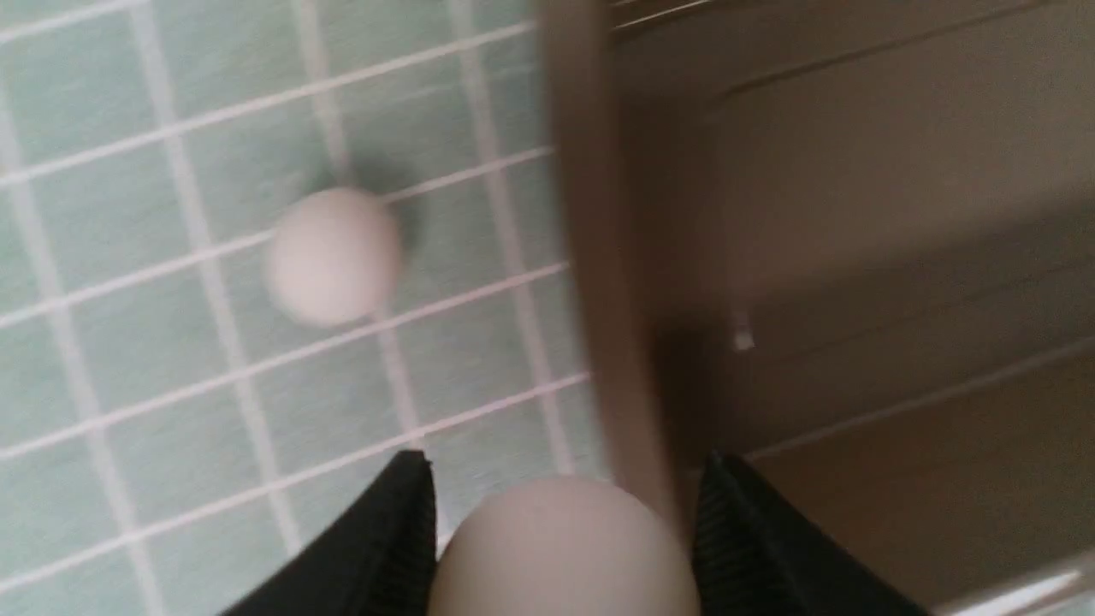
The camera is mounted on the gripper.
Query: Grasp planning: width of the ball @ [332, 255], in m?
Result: roughly 0.040 meters
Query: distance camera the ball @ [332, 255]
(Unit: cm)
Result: Estimated at 23.0 centimeters.
